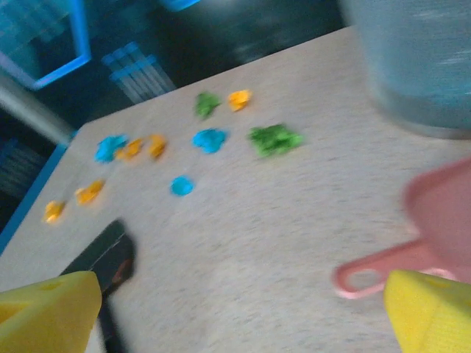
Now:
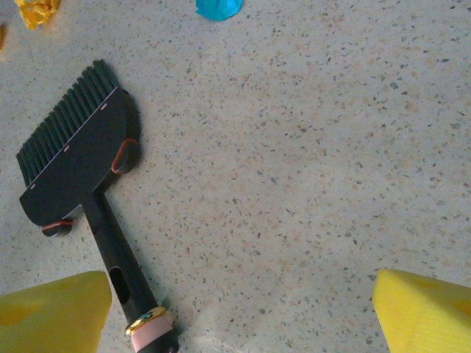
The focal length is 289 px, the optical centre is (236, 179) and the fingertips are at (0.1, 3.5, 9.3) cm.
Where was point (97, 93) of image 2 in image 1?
[114, 236]
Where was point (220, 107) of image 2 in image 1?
[179, 239]
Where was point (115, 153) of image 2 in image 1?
[118, 267]
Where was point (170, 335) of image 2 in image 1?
out of view
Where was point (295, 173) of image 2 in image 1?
[213, 269]
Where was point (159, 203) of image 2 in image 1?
[139, 299]
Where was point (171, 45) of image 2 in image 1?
[157, 209]
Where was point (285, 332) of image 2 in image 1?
out of view
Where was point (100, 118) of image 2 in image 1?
[113, 249]
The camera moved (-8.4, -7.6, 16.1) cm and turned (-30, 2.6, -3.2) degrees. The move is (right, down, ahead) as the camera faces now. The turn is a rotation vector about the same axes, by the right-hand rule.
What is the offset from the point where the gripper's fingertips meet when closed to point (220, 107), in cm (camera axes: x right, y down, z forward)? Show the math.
Match in image 1: (179, 239)
Lens distortion: small
Corrected for the turn = (179, 239) rotated by (30, -2.6, 3.2) degrees = (164, 80)
Shift in x = 164 - 220 = -56 px
Pixels from centre = 164 - 236 = -72 px
Depth = (focal length * move right - pixels from centre * move ahead) / shift = (289 * (-8.4) - (-72) * 16.1) / (-56) = (-2427.6 - (-1159.2)) / (-56) = -1268.4 / (-56) = 22.7 cm
Right of the camera = (x - centre x) * depth / focal length = (220 - 236) * 22.7 / 289 = -1.3 cm
Down from the camera = (y - centre y) * depth / focal length = (107 - 179) * 22.7 / 289 = -5.7 cm
From the fingertips = (right, down, depth) - fingertips = (-1.3, -5.7, 22.7) - (0.1, 3.5, 9.3) = (-1.4, -9.2, 13.4) cm
Between the fingers? no
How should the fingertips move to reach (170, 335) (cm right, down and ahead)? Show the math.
Match in image 1: out of view, so can't triangulate
Depth: about 19.0 cm
Right of the camera: about -4.4 cm
Down from the camera: about 10.4 cm
From the fingertips = (right, down, depth) - fingertips = (-4.4, 10.4, 19.0) - (0.1, 3.5, 9.3) = (-4.5, 6.9, 9.7) cm
Between the fingers? no
